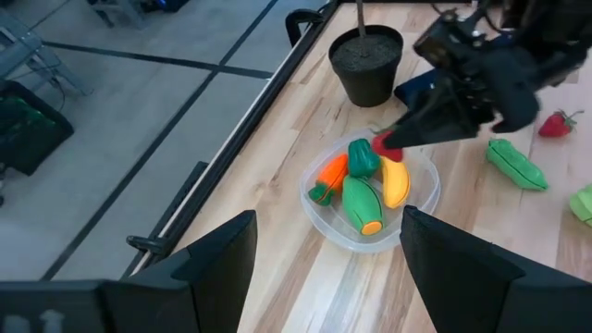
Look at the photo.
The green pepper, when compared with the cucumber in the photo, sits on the left.
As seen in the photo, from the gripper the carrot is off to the right.
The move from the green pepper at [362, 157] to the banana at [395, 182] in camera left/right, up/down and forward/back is 44 mm to the right, 35 mm down and 11 mm back.
